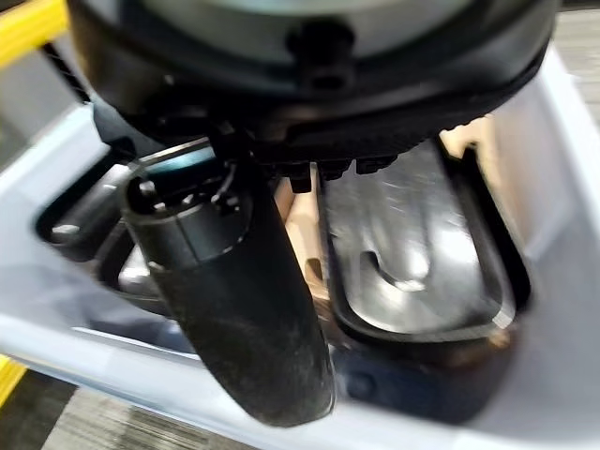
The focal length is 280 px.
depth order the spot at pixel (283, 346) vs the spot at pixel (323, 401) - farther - the spot at pixel (323, 401)
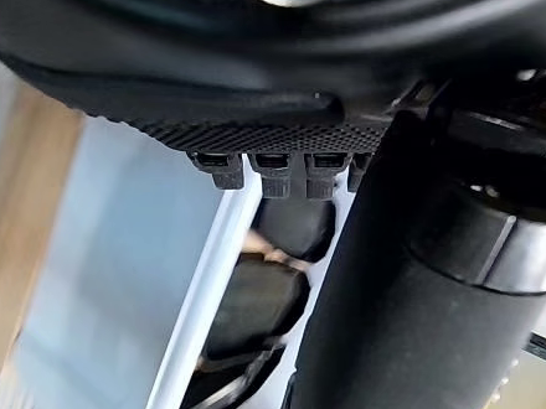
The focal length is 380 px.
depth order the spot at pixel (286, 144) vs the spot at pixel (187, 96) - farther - the spot at pixel (286, 144)
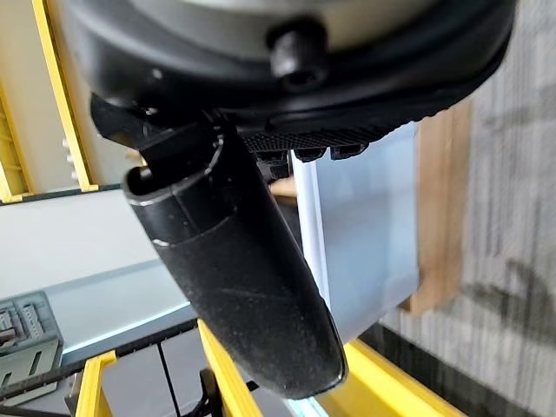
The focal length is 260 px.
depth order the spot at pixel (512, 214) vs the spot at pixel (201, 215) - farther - the spot at pixel (512, 214)
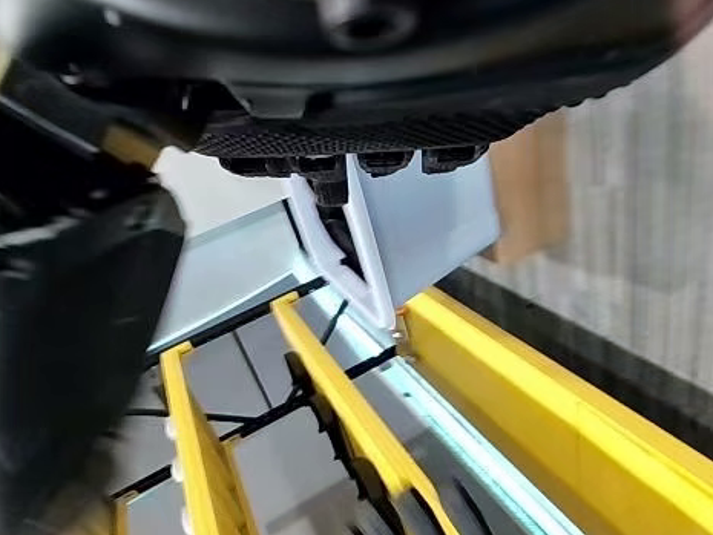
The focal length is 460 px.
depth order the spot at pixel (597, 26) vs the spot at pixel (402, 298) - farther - the spot at pixel (402, 298)
